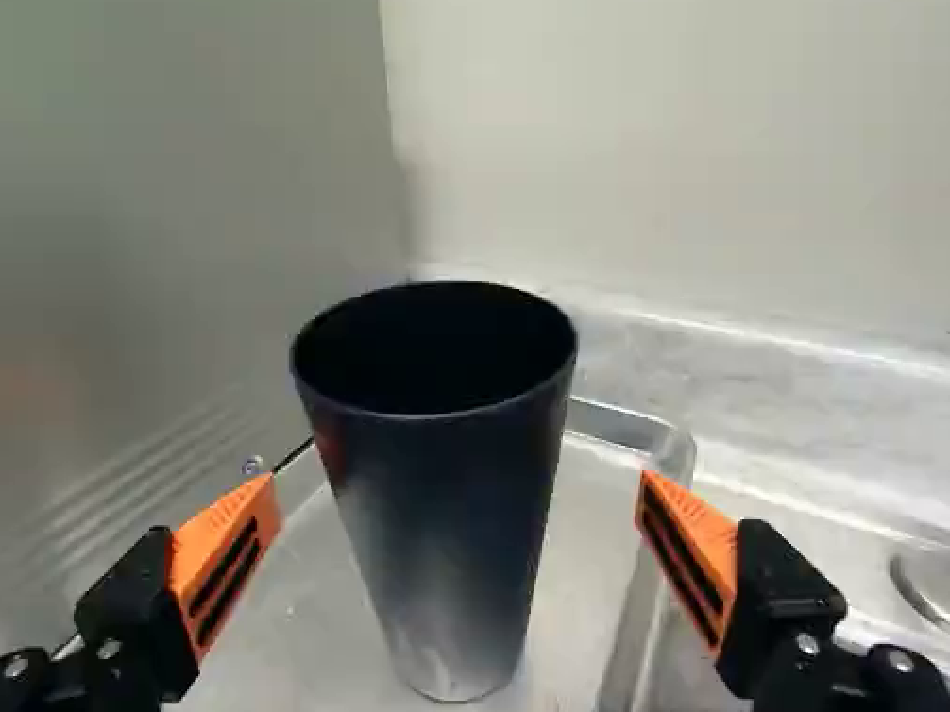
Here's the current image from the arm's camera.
[INFO] the dark cup measured length: 148mm
[INFO] depth to the dark cup: 190mm
[INFO] the dark cup physical width: 70mm
